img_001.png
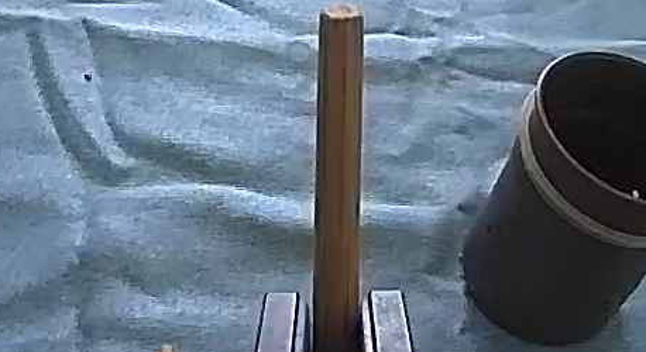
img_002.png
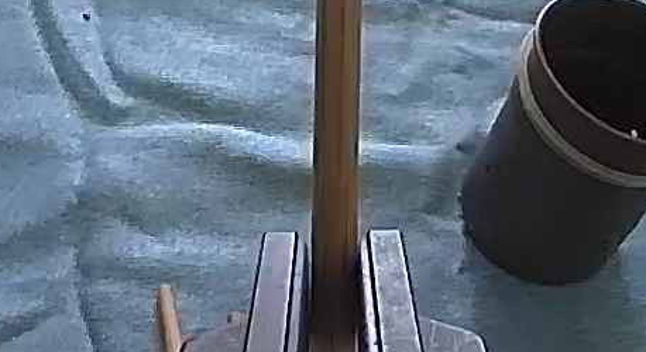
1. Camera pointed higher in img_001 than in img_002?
yes
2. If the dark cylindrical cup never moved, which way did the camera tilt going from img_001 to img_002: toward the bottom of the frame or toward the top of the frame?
toward the bottom of the frame
